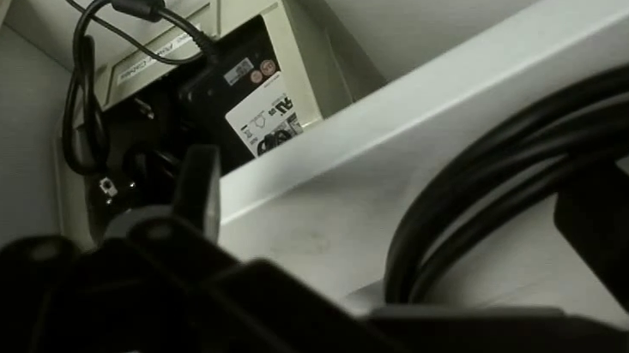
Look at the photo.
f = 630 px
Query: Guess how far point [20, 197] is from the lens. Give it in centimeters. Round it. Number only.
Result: 44
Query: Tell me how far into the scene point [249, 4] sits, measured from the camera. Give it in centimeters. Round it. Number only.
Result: 44
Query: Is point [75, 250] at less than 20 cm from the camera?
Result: Yes
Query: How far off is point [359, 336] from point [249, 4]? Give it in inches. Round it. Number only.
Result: 15
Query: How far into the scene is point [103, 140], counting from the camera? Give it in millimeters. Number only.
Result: 441
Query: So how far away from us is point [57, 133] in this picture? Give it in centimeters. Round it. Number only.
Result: 48
